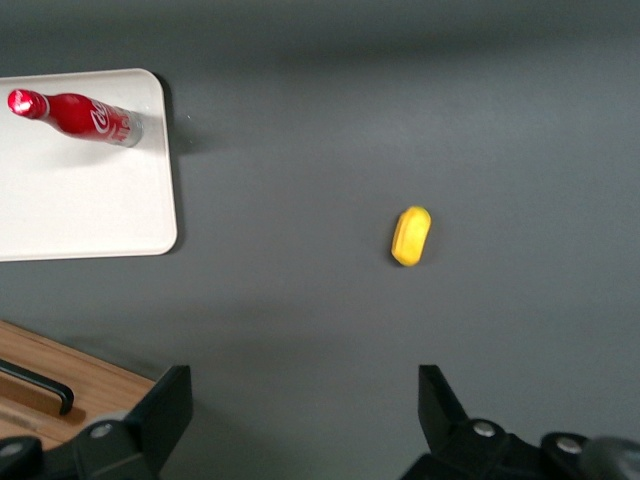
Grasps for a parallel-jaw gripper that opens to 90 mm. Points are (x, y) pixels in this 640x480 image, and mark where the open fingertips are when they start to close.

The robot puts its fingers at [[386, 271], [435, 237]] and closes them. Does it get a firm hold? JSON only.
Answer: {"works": false, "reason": "slips"}

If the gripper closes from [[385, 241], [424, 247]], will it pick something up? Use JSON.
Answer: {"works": true}

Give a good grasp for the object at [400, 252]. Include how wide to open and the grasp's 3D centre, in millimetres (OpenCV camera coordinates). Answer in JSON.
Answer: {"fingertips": [[388, 228], [427, 240]], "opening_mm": 59, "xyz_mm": [120, -9, 556]}

